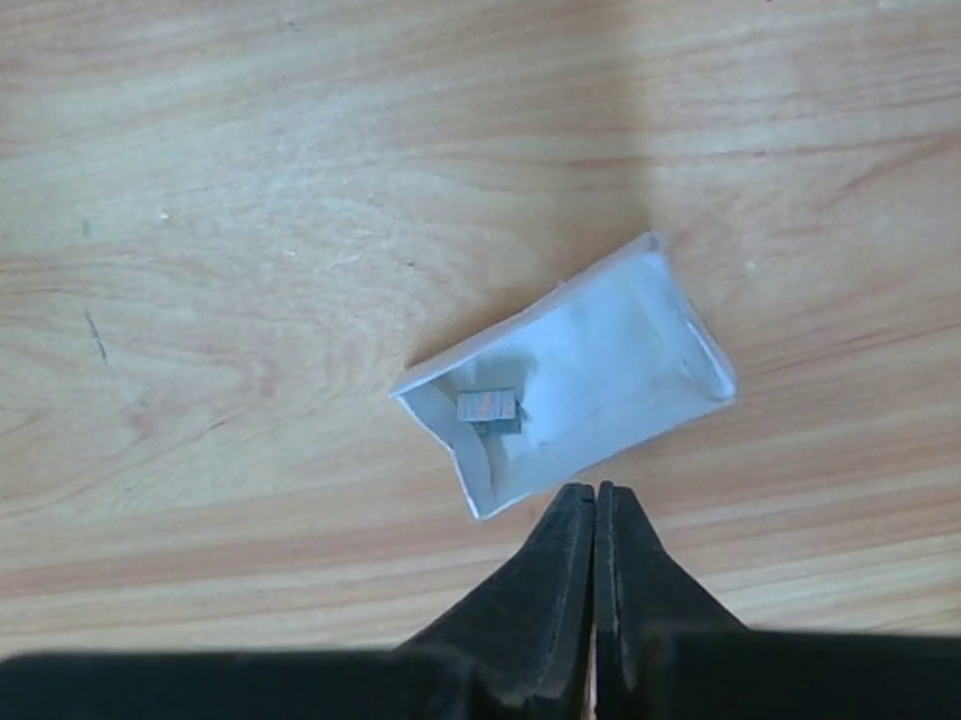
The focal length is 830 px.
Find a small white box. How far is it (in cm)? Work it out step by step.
Pixel: (604, 356)
Edge pixels: (450, 454), (696, 313)
Size in the image = √((696 − 450)² + (454 − 313)²) = 284 px
Physical size ≈ 5.3 cm
Depth = focal length × physical size ÷ size in the image = 830 × 5.3 ÷ 284 = 15.5 cm
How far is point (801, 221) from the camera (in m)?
0.145
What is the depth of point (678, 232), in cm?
14.6
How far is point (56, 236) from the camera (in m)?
0.145
